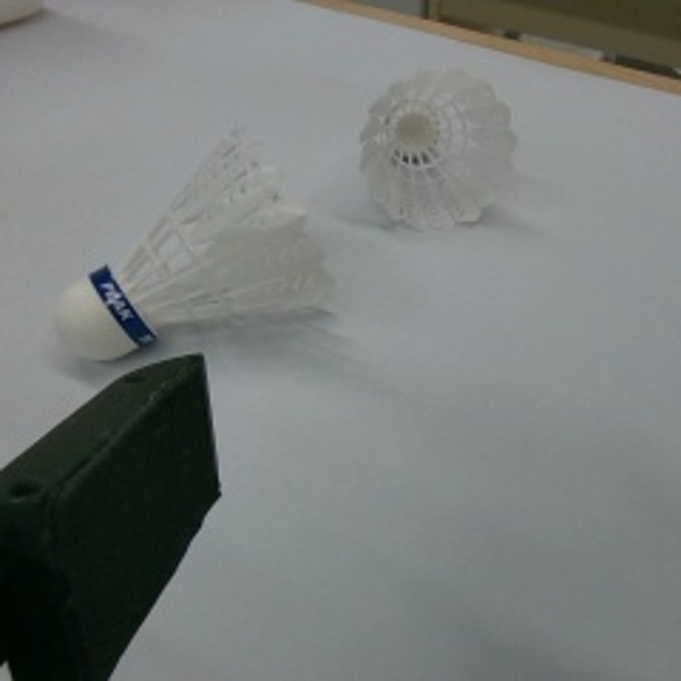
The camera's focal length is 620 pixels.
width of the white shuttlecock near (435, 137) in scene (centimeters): 6.0
